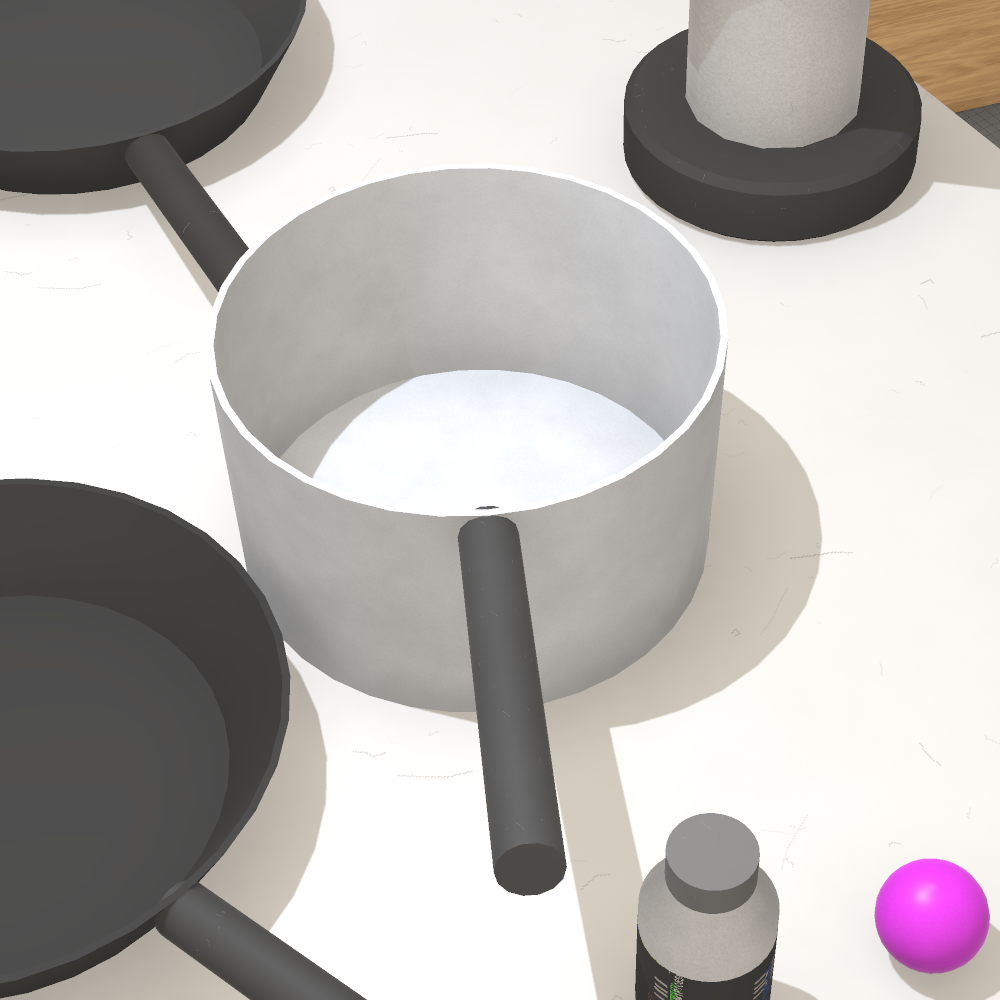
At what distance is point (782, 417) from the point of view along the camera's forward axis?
102.3cm

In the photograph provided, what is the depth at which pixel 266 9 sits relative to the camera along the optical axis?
1.216 m

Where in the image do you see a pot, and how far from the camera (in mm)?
(471, 405), 1027 mm

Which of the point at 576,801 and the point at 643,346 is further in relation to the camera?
the point at 643,346

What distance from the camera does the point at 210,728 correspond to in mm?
906

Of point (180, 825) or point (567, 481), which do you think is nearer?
point (180, 825)

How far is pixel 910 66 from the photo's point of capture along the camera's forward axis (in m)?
2.106

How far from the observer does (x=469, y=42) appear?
4.002 feet

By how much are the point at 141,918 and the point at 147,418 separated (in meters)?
0.296

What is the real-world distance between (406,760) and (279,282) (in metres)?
0.205

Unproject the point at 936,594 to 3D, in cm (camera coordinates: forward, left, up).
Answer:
(95.0, -17.7, -3.8)

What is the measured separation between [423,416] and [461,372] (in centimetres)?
3.2

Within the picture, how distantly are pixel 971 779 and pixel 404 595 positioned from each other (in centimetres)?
22.6

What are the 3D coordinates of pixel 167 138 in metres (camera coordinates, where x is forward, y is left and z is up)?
(1.113, 0.158, 0.172)

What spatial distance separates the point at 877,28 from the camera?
6.766 ft

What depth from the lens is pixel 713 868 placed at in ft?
2.437

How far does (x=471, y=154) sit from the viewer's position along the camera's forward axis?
115.5 centimetres

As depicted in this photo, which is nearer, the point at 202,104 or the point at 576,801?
the point at 576,801
